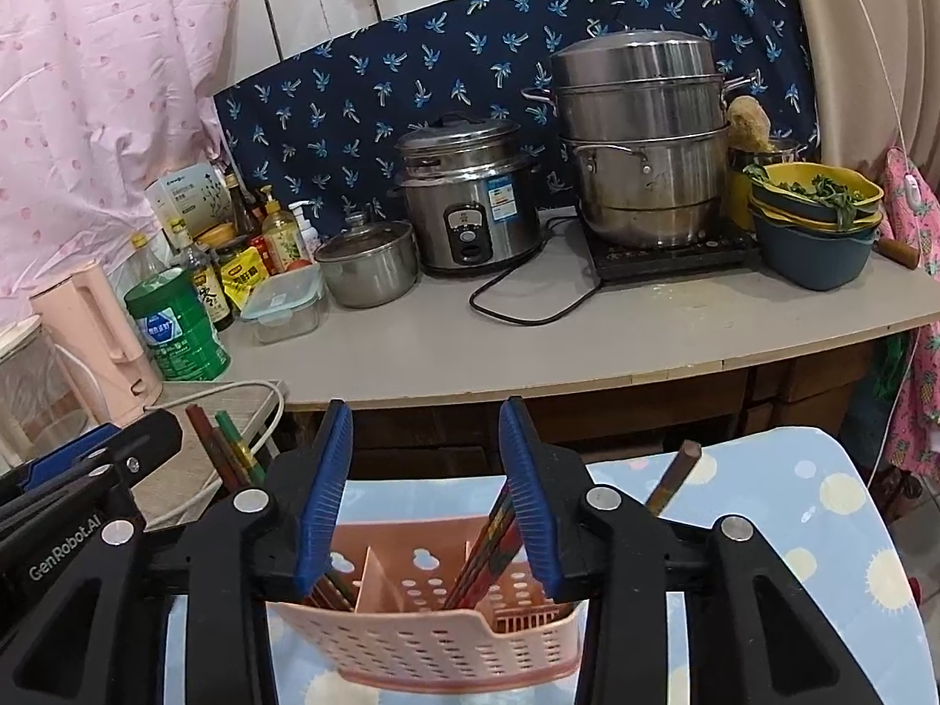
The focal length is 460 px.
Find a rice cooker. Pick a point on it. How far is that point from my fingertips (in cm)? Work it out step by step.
Where the fingertips would meet: at (429, 426), depth: about 12.9 cm
Rice cooker: at (465, 181), depth: about 73.8 cm
Ahead = object depth - fingertip depth = 73.8 - 12.9 = 60.9 cm
Right of the fingertips: about 6.5 cm
Down from the fingertips: about -23.1 cm
Total distance = sqrt(ahead^2 + right^2 + down^2) = sqrt(60.9^2 + 6.5^2 + (-23.1)^2) = 65.5 cm
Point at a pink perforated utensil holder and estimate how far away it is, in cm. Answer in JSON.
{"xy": [395, 643], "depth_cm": 20.7}
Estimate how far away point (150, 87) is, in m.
0.805
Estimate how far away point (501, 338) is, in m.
0.618
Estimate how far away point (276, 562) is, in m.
0.067
